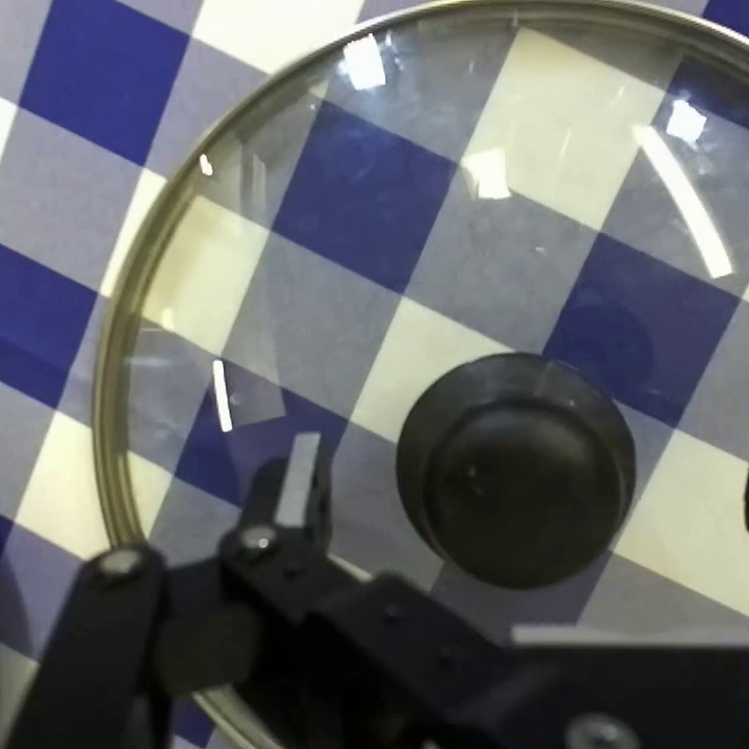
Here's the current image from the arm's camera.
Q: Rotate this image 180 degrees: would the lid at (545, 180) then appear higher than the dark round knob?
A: no
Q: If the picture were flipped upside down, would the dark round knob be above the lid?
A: yes
